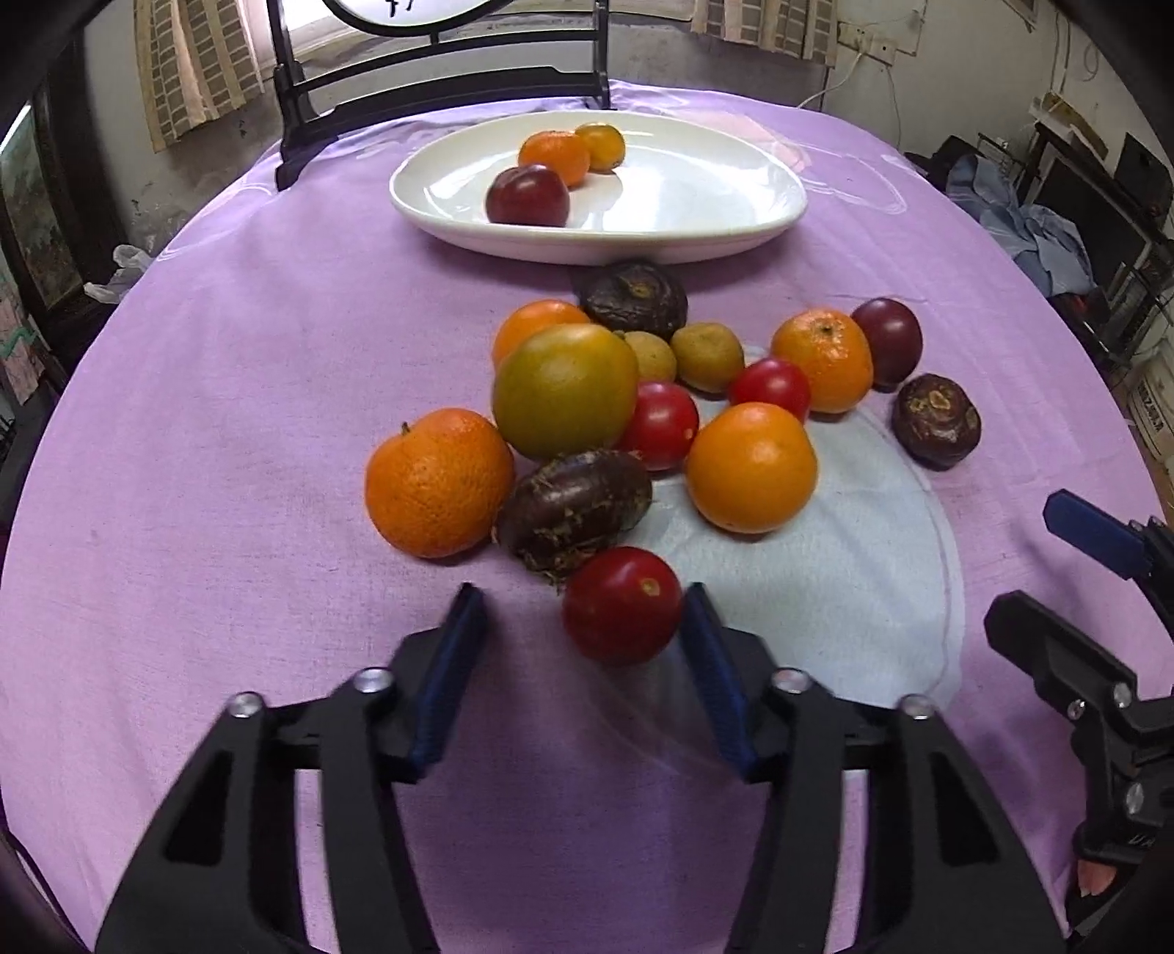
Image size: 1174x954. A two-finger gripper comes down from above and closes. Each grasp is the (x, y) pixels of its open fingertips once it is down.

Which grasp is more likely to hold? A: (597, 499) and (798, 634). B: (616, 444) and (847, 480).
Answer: B

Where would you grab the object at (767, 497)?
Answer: [[728, 391], [752, 611]]

